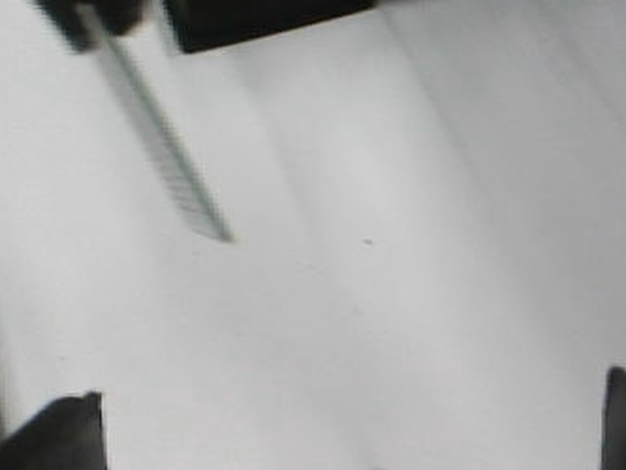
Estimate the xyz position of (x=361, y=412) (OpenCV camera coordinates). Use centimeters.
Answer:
(1.7, 6.2, 32.5)

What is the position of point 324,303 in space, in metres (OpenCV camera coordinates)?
(0.004, 0.026, 0.346)

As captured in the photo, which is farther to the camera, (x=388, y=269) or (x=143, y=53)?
(x=143, y=53)

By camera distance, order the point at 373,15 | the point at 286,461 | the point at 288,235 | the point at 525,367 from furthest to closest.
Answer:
1. the point at 373,15
2. the point at 288,235
3. the point at 525,367
4. the point at 286,461

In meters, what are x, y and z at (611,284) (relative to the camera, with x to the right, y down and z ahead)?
(0.115, 0.019, 0.354)

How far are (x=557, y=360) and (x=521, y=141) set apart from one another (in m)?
0.099

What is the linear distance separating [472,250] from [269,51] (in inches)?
5.11

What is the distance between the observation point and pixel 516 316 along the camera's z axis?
0.346 metres

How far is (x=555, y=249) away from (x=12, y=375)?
0.207 m

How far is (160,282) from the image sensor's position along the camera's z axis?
34.8cm

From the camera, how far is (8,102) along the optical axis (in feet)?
1.279

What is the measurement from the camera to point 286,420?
1.057 ft

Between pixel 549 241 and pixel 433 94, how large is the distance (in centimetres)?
8.4

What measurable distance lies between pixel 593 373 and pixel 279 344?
114 mm

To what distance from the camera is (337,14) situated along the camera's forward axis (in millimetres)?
424

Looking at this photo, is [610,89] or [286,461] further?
[610,89]

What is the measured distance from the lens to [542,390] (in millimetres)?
331

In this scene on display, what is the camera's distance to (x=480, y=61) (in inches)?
16.17

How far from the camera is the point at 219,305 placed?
0.345m

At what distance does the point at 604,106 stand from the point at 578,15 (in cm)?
5.3

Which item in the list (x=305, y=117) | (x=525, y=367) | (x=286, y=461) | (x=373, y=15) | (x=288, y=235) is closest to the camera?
(x=286, y=461)

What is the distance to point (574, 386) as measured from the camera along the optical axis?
332 millimetres

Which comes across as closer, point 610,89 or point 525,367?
point 525,367
